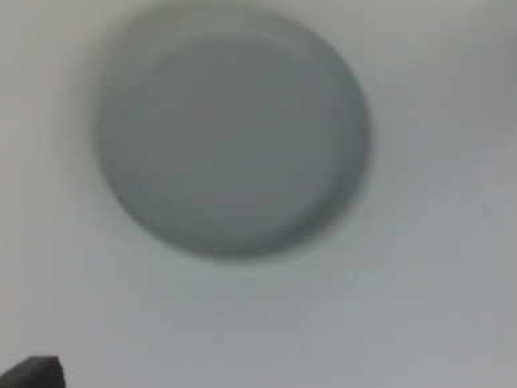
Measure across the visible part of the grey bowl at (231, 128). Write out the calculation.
Physical size ≈ 18.8 cm
Edges: (94, 115), (370, 146)
Size in the image = √((370 - 94)² + (146 - 115)²) = 278 px
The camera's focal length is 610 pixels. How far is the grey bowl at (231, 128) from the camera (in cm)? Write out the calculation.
Distance from the camera = focal length × physical size / size in the image = 610 × 18.8 / 278 = 41.3 cm
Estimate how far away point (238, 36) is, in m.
0.427
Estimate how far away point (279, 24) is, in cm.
43.5
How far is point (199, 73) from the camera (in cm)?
41.6
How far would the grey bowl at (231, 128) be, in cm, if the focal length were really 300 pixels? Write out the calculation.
Distance from the camera = focal length × physical size / size in the image = 300 × 18.8 / 278 = 20.3 cm
